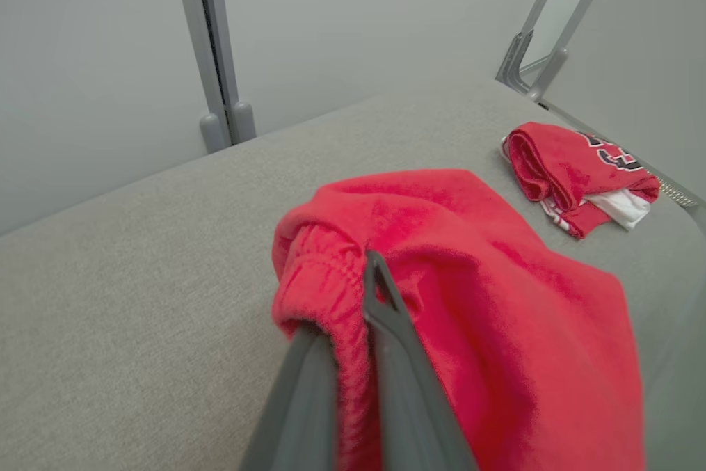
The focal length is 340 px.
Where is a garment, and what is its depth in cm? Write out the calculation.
Position in the image: (574, 169)
Endpoints: (521, 125), (634, 225)
Size in pixels = √((634 − 521)² + (225 − 125)²) = 151 px
Actual size ≈ 18.6 cm
Distance = focal length × actual size ÷ size in pixels = 340 × 18.6 ÷ 151 = 41.9 cm
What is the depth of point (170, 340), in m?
0.27
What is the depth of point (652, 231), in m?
0.43
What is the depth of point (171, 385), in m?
0.25
